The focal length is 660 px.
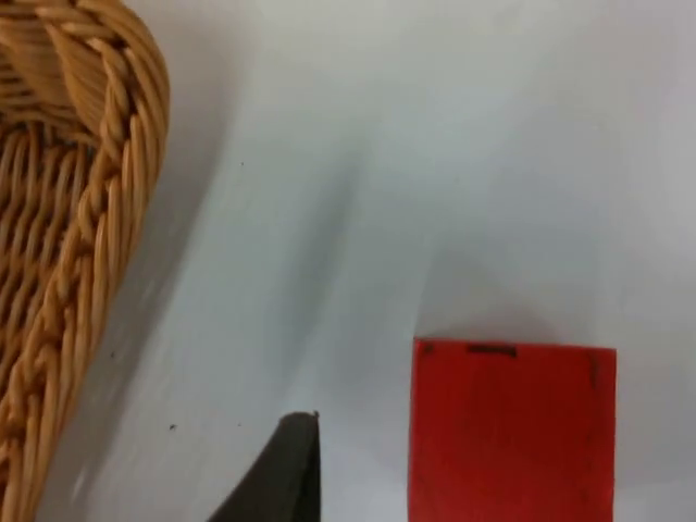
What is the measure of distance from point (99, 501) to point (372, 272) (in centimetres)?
11.9

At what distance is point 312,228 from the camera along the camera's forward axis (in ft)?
0.735

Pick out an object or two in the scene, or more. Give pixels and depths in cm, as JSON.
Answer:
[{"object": "red cube", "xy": [511, 430], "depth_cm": 16.5}]

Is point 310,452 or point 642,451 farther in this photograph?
point 642,451

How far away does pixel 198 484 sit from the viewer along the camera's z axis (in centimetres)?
22.0

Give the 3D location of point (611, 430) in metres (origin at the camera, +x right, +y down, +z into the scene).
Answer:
(0.064, 0.037, 0.163)

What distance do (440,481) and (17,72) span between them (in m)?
0.172

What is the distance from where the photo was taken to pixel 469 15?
22.5cm

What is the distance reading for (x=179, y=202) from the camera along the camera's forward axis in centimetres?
22.9

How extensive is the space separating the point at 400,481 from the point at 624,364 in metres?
0.080

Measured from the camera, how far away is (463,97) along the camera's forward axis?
22.3 cm

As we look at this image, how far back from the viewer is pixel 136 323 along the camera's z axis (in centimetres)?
22.7

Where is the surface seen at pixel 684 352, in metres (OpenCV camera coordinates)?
(0.106, 0.023, 0.210)

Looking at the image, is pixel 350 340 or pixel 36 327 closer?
pixel 36 327

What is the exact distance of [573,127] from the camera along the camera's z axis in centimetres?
21.9

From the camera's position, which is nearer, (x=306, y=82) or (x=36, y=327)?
(x=36, y=327)

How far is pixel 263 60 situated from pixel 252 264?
0.234 ft

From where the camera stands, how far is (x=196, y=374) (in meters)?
0.223
